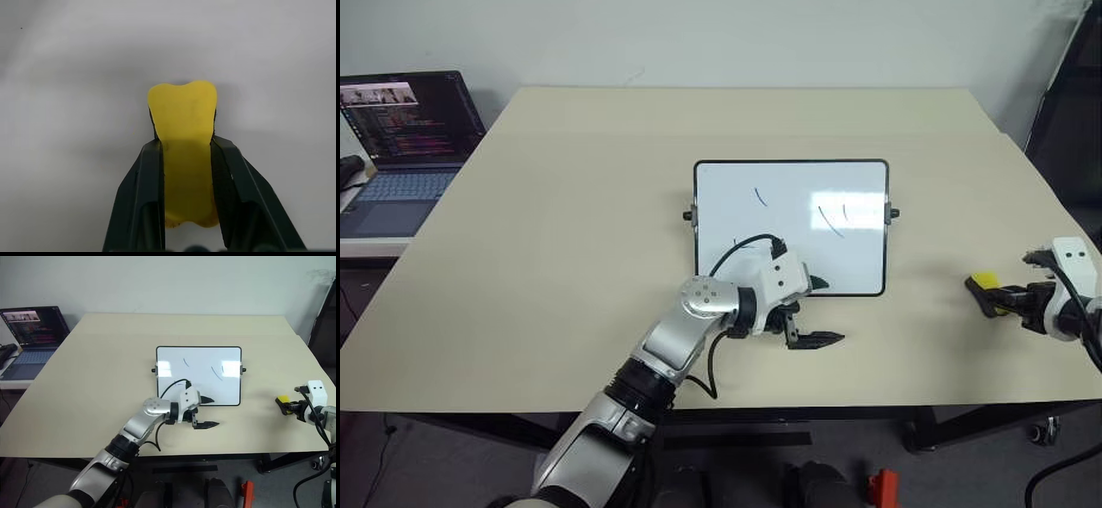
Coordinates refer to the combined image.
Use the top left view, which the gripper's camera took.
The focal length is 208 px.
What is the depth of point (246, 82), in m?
0.130
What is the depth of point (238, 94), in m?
0.128
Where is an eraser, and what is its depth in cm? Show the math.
Pixel: (183, 136)
Endpoints: (182, 85), (184, 222)
Size in pixels = sqrt((184 - 182)**2 + (222 - 85)**2) = 137 px
Physical size ~ 6.1 cm
Distance from the camera = focal length * physical size / size in pixels = 208 * 6.1 / 137 = 9.3 cm
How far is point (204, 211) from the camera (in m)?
0.088
